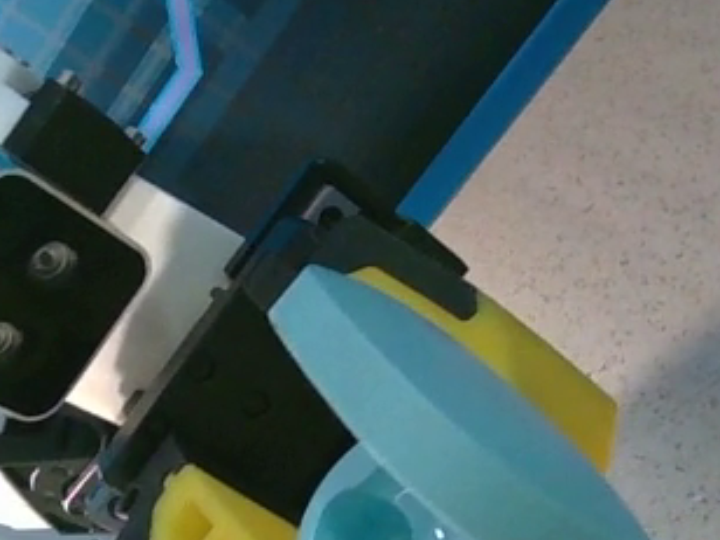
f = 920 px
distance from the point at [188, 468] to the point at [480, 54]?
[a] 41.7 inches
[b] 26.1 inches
b
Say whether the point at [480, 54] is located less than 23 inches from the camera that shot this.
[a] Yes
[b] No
b
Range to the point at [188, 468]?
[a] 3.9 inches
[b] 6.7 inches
b
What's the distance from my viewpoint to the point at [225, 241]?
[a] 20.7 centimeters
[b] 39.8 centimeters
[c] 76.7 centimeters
a
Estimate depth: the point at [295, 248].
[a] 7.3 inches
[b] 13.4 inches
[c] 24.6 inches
a
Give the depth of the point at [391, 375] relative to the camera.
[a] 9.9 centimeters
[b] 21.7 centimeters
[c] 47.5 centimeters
a
